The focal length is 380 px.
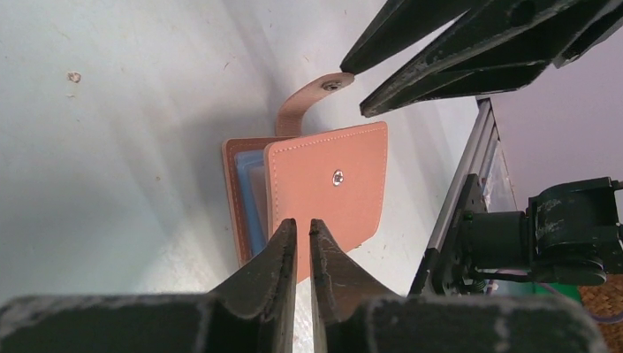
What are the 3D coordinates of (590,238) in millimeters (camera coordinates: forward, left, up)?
(326, -240, -53)

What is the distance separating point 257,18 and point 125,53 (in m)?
0.09

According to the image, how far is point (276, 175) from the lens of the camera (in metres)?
0.16

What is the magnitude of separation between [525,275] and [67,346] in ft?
1.43

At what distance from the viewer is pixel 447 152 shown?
17.67 inches

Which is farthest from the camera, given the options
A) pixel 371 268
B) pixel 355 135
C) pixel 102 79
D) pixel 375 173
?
pixel 371 268

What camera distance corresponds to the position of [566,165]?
65.2 cm

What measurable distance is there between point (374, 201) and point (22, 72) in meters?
0.18

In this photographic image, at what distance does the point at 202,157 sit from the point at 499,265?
1.145 feet

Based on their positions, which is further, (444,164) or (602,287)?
(602,287)

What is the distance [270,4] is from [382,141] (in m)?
0.10

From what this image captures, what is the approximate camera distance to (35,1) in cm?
12.7

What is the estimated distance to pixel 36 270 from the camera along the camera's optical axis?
11.7 centimetres

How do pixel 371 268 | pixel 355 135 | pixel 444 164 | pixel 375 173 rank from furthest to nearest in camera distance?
pixel 444 164 > pixel 371 268 > pixel 375 173 > pixel 355 135

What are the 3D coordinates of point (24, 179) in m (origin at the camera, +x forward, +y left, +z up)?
(0.118, 0.091, -0.001)

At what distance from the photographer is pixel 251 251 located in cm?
18.4

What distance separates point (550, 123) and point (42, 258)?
70.7 cm

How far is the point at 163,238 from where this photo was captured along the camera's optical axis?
5.99 inches

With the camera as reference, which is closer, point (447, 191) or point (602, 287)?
point (447, 191)

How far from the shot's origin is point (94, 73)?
13.9 centimetres

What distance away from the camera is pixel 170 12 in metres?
0.17

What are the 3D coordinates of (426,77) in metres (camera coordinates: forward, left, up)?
(0.168, -0.051, 0.044)
